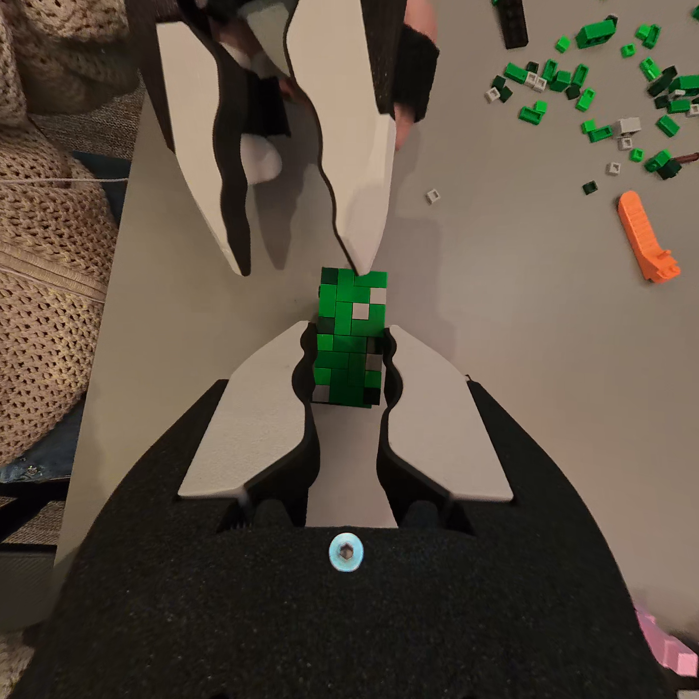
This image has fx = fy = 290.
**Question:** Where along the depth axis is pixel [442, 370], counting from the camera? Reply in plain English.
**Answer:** The depth at pixel [442, 370] is 9.7 centimetres.

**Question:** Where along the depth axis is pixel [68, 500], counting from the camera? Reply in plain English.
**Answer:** The depth at pixel [68, 500] is 18.8 centimetres.

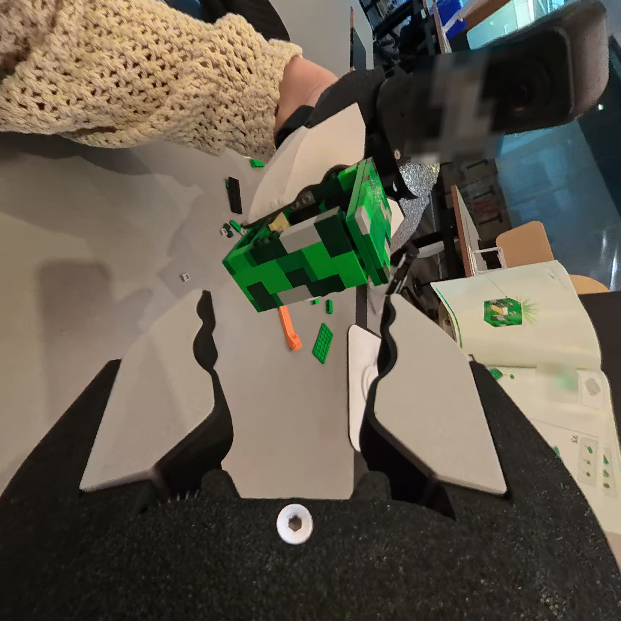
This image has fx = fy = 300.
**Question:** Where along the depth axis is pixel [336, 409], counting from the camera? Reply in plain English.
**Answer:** The depth at pixel [336, 409] is 49.5 centimetres.

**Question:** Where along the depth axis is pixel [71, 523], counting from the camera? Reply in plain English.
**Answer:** The depth at pixel [71, 523] is 5.0 centimetres.

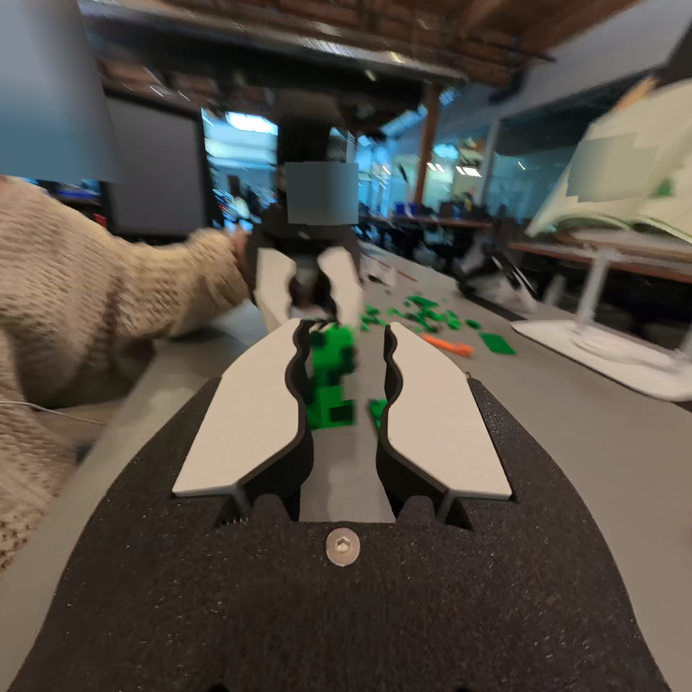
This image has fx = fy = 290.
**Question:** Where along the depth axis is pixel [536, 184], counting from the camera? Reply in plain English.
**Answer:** The depth at pixel [536, 184] is 450.2 centimetres.

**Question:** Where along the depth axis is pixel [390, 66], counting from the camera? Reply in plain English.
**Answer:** The depth at pixel [390, 66] is 403.4 centimetres.

